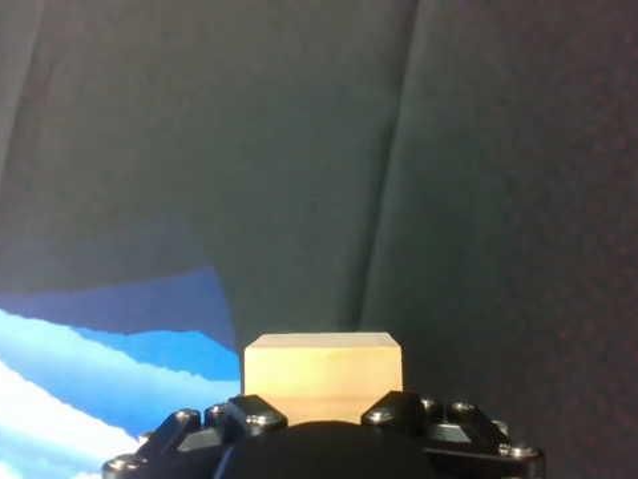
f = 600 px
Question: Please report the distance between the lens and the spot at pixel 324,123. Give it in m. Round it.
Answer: 0.33 m.

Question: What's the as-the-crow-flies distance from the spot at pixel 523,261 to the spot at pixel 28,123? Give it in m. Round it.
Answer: About 0.28 m.

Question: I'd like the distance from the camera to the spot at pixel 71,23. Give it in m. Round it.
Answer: 0.35 m, roughly.

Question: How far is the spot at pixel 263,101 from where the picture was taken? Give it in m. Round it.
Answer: Its depth is about 0.33 m.

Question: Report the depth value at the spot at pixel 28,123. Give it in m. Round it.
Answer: 0.35 m from the camera.

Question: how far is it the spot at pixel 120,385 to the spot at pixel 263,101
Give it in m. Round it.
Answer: Looks like 0.17 m.

